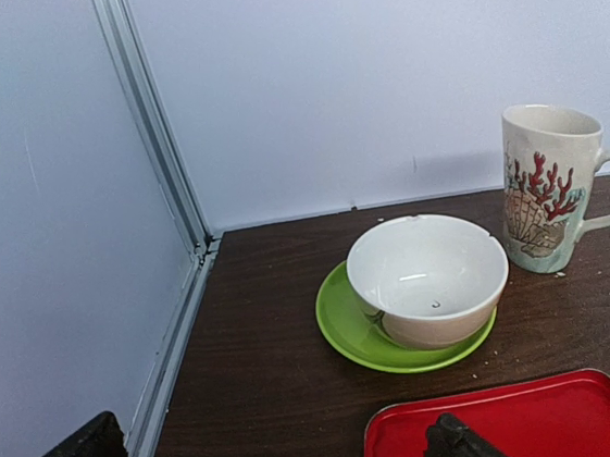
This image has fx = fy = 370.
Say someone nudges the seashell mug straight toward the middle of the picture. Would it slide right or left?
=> left
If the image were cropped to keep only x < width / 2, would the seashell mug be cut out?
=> yes
